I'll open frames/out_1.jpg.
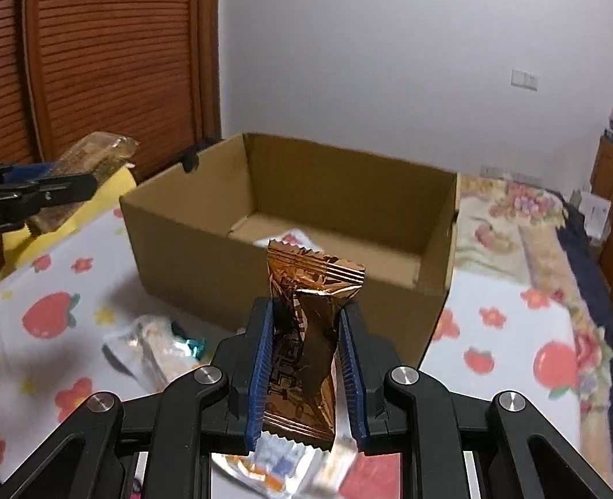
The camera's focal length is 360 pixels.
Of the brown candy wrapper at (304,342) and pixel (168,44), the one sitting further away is pixel (168,44).
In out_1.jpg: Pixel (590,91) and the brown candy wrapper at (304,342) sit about 227 cm from each other.
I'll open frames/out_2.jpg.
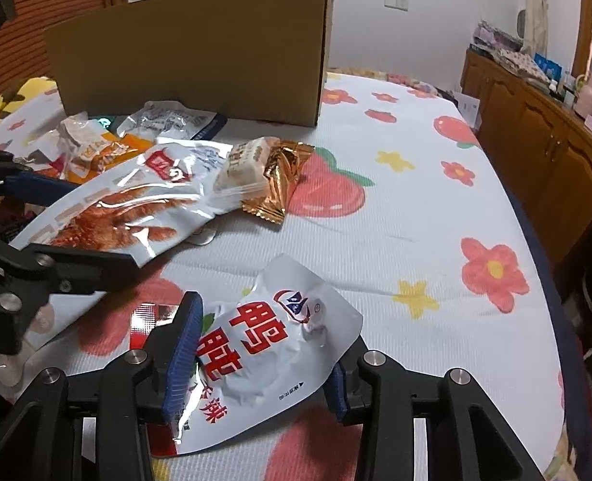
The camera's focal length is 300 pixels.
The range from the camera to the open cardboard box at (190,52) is 20 cm.
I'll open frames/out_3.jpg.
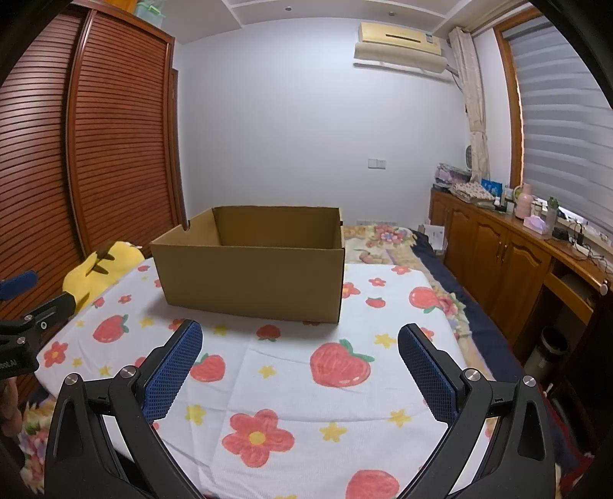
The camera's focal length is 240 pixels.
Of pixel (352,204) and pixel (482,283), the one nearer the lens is pixel (482,283).
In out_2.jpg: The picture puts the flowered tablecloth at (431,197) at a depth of 20 cm.
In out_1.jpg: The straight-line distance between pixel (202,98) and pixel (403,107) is 120 cm.
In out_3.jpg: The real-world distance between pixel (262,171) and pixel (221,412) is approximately 214 cm.
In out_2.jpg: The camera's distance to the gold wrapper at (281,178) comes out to 17 cm.
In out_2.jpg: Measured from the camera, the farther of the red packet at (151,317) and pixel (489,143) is pixel (489,143).
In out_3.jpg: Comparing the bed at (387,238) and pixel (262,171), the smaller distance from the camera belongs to the bed at (387,238).
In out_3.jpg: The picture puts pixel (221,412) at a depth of 20 cm.
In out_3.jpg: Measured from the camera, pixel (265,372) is 26 cm away.
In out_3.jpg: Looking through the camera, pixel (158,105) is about 96 cm away.
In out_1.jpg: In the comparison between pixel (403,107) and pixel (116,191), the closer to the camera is pixel (116,191).
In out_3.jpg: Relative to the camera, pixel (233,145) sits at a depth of 201 cm.
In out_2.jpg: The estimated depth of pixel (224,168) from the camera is 16 cm.
